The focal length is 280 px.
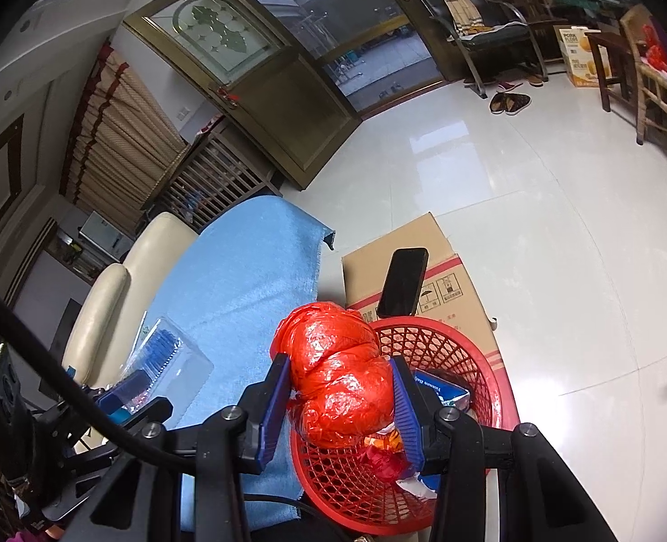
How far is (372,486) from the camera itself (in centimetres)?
27.4

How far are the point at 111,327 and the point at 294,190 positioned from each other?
173.7 centimetres

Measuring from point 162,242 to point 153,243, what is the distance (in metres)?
0.046

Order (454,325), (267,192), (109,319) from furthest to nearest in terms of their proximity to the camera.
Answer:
(267,192) > (109,319) > (454,325)

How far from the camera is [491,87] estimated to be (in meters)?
1.462

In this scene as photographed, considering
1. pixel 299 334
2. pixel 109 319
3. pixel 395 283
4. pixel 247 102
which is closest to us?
pixel 299 334

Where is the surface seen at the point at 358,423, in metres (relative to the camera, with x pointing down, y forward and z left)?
(0.058, 0.094, -0.010)

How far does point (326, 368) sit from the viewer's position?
0.105 m

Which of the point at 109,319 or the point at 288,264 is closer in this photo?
the point at 288,264

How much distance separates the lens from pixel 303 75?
184.1cm

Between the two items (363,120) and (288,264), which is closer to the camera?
(288,264)

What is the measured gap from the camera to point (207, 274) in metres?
0.625

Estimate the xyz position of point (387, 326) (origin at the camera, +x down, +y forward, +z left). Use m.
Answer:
(0.065, 0.315, -0.063)

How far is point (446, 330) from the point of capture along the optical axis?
0.265 meters

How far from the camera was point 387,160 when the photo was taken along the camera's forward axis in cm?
166.1

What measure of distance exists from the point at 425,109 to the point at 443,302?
1963 mm

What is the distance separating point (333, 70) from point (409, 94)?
0.746 meters

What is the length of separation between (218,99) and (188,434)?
6.612 feet

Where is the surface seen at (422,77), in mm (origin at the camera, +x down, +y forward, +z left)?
(-1856, 2056, -838)

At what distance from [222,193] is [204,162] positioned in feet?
1.175

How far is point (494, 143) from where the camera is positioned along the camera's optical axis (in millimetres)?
1169

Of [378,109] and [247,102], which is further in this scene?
[378,109]

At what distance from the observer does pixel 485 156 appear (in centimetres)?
116.3
